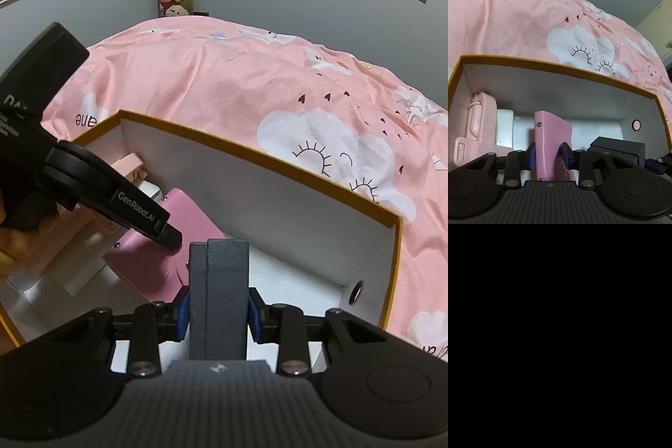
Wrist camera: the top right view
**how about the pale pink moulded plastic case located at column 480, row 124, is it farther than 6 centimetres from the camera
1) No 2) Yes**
2

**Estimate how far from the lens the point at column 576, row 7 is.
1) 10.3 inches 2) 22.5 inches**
1

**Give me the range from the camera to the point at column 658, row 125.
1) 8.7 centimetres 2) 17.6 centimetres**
2

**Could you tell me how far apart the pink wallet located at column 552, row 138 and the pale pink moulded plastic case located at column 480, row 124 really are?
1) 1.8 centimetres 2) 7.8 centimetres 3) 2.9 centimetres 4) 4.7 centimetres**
2

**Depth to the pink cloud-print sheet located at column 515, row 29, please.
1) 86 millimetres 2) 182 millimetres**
2

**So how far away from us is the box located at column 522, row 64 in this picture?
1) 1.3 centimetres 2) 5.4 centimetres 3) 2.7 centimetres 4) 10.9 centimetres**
4

